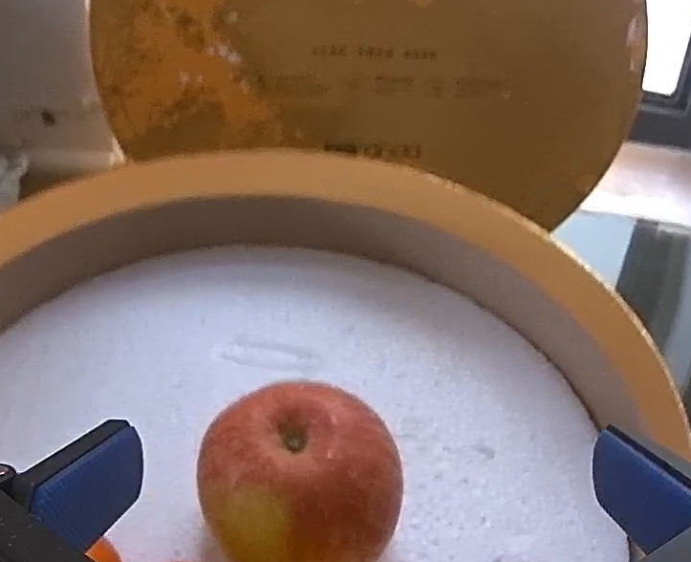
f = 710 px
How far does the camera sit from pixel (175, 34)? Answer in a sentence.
It's roughly 417 mm from the lens.
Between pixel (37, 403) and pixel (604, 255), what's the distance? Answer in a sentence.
It comes to 396 mm.
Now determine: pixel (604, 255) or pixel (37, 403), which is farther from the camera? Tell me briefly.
pixel (604, 255)
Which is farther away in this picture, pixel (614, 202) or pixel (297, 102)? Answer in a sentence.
My answer is pixel (614, 202).
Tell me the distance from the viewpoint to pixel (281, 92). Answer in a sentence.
Its depth is about 432 mm.
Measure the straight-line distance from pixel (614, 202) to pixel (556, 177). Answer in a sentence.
I'd say 132 mm.
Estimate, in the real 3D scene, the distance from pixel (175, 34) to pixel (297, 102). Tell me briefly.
Looks like 88 mm.
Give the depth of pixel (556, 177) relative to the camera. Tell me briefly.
Approximately 443 mm.
